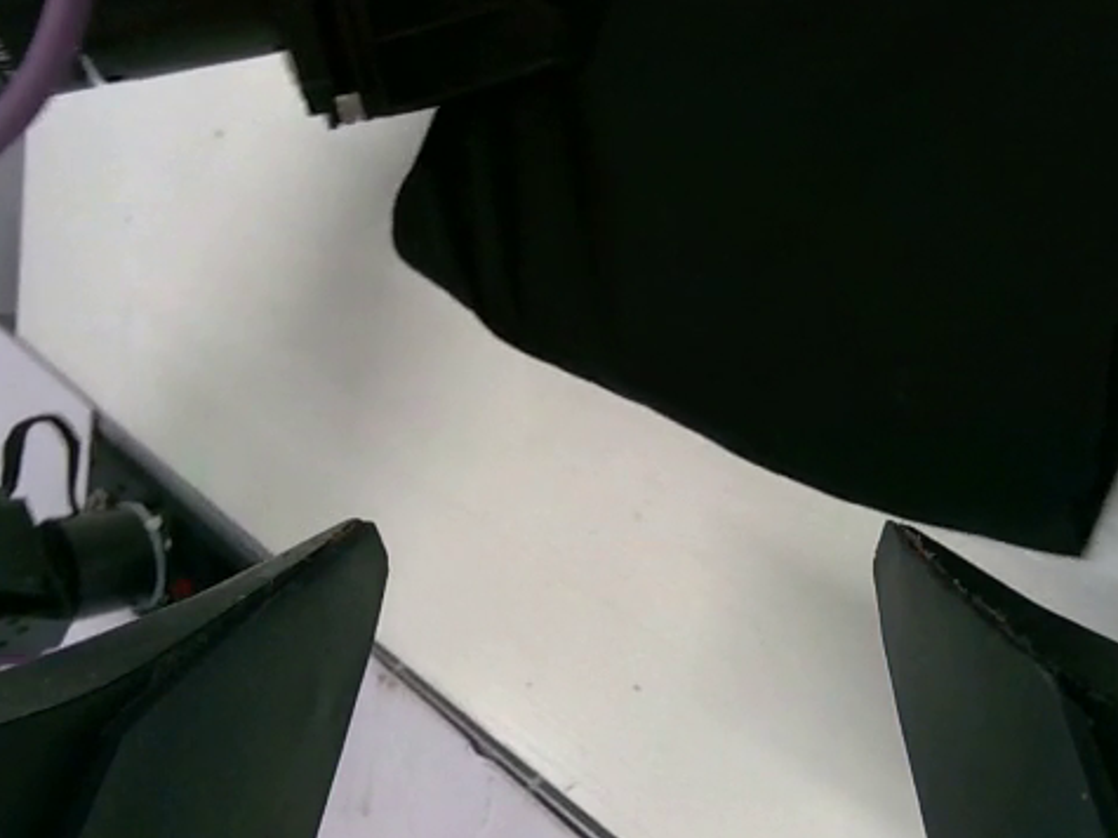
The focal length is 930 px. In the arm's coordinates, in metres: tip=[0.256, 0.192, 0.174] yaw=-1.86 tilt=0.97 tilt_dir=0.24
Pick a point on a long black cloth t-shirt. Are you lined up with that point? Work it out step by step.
Long black cloth t-shirt: at (883, 182)
Going straight down, the gripper lands at: (950, 464)
Error right in the image ≈ -0.021 m
Error up in the image ≈ 0.082 m
Image right, in the arm's axes = (cos(yaw), sin(yaw)) = (cos(-1.86), sin(-1.86)) = (-0.285, -0.958)
Image up, in the arm's axes = (-sin(yaw), cos(yaw)) = (0.958, -0.285)
Move = error right × image right + error up × image up = -0.021 × (-0.285, -0.958) + 0.082 × (0.958, -0.285) = (0.085, -0.003) m
Target = tip + move = (0.256, 0.192) + (0.085, -0.003) = (0.341, 0.189) m
Length of the move = √(0.085² + (-0.003)²) = 0.085 m
Lined up (within 0.02 m)? 0.085 ≥ 0.02, so no
